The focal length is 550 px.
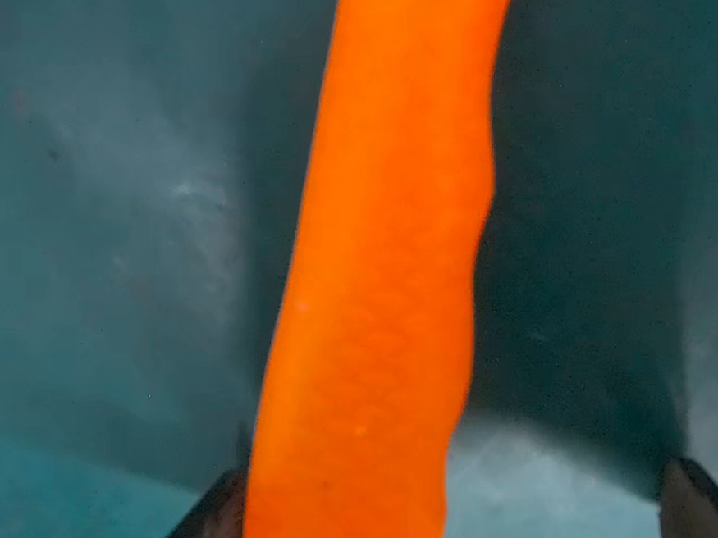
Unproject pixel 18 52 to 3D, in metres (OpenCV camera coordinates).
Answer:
(-0.043, -0.027, 0.076)

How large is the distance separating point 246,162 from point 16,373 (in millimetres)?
53

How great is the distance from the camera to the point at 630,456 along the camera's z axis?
91mm

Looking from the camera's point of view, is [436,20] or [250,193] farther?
[250,193]

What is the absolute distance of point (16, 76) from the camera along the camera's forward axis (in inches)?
3.04

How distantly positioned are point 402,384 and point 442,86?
0.106 feet

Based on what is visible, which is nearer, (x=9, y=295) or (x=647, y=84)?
(x=647, y=84)

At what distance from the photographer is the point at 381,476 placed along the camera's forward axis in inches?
2.77

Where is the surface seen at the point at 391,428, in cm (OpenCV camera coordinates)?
(0.4, 1.7, 6.8)

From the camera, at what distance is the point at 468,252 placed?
64 millimetres

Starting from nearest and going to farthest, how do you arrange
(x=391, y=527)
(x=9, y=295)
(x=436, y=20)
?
(x=436, y=20) → (x=391, y=527) → (x=9, y=295)

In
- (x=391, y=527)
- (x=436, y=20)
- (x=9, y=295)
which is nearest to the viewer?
(x=436, y=20)

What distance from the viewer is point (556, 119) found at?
6.8 cm

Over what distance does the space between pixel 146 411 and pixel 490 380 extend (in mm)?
57

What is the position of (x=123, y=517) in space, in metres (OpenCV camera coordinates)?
(-0.041, 0.041, 0.112)

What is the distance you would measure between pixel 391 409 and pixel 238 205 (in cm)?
3.5

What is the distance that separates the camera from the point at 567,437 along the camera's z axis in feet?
0.299

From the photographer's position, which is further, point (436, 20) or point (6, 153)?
point (6, 153)

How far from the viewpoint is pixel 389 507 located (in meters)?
0.072

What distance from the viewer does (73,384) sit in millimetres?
99

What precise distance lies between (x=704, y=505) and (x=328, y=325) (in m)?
0.065

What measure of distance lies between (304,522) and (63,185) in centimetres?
5.4

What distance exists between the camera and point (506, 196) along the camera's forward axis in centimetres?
7.4
